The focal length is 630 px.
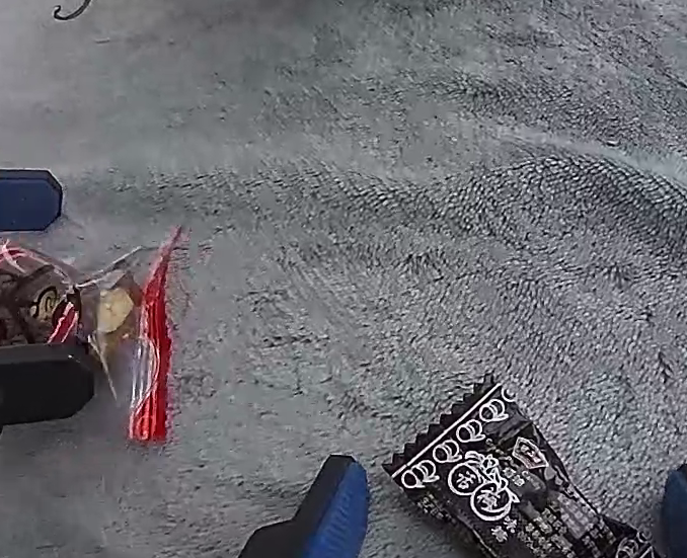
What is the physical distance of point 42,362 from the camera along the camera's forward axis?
0.118 metres

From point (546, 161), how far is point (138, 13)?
0.177 metres

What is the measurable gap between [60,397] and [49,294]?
23 mm

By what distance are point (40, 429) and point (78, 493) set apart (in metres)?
0.022

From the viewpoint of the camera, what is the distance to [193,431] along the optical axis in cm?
13.7

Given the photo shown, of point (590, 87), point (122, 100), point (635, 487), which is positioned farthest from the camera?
point (122, 100)

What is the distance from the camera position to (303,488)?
0.124 meters

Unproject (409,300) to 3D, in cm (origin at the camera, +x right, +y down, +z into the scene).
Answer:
(1.5, 0.5, 13.9)

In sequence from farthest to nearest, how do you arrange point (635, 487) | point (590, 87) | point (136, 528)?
point (590, 87) > point (136, 528) > point (635, 487)

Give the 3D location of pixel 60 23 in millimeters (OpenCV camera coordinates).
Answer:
(-134, -112, 245)

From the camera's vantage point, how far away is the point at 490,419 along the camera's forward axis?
0.114 metres

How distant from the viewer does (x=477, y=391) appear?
11.5cm

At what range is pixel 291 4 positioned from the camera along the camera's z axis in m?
0.206

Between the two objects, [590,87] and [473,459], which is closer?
[473,459]

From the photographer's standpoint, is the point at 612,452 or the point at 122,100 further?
the point at 122,100

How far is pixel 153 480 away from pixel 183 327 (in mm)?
37

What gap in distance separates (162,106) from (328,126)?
0.202ft

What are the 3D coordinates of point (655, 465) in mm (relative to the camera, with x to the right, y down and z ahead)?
(60, 37, 108)

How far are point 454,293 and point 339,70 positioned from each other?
8.4cm

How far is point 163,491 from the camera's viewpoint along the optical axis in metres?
0.132

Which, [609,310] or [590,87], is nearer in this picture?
[609,310]

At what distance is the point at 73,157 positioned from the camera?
7.61 inches

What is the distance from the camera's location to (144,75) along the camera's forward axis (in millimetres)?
205
